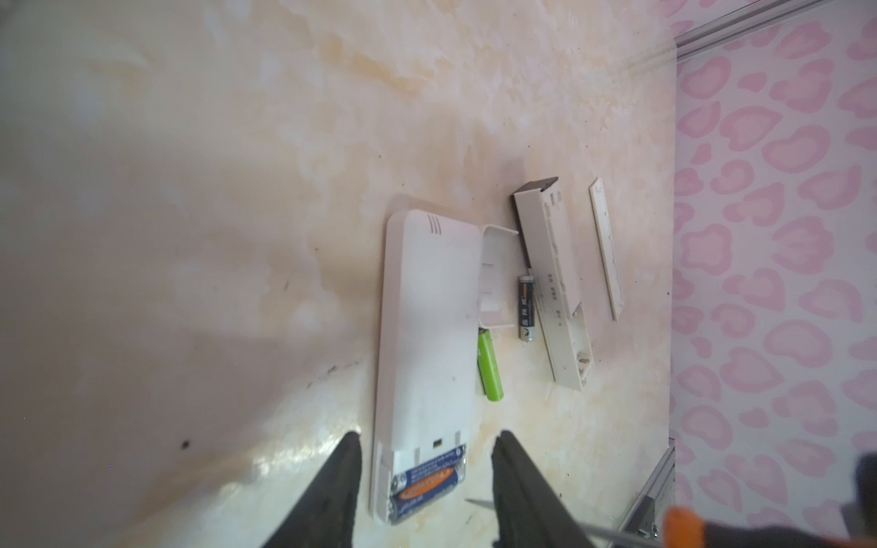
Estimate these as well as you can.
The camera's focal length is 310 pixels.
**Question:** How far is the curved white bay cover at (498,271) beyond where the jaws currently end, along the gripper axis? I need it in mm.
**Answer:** 114

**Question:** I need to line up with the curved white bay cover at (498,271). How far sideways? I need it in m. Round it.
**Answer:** right by 0.05

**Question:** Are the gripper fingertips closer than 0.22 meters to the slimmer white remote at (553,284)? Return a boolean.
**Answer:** true

